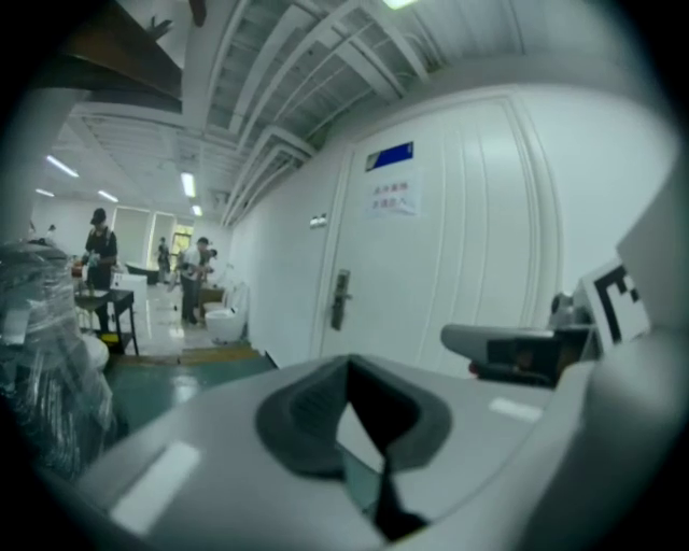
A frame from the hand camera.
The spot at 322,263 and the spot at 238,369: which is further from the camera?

the spot at 238,369

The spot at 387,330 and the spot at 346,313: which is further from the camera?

the spot at 346,313

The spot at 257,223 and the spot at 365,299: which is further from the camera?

the spot at 257,223

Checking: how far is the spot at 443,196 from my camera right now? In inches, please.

19.0 inches

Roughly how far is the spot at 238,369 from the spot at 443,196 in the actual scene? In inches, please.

78.5 inches

